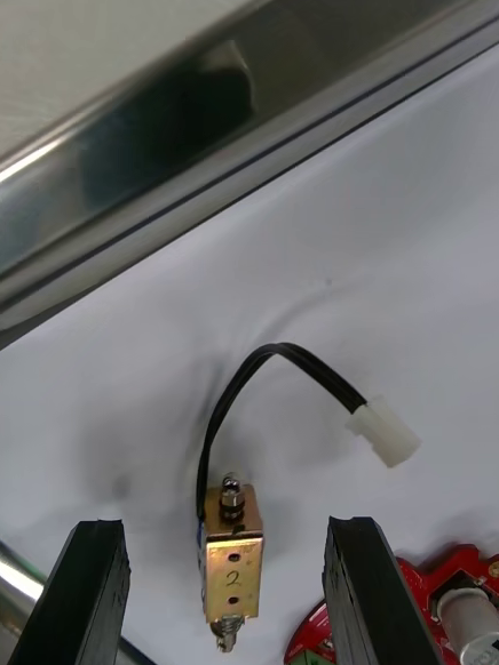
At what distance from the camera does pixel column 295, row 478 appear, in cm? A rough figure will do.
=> Somewhere near 12 cm.
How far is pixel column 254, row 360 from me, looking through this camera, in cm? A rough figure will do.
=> 9 cm from the camera.
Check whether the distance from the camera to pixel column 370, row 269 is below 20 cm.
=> yes
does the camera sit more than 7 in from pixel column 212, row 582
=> no
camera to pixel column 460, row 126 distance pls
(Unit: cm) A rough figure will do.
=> Pixel column 460, row 126 sits about 9 cm away.
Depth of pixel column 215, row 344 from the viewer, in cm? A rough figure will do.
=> About 10 cm.
